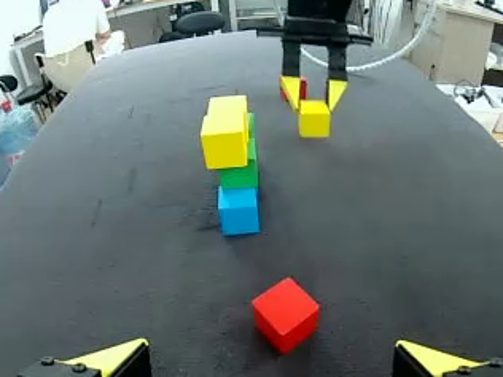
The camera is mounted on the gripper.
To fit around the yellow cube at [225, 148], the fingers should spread 31 mm.
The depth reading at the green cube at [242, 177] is 264 mm.
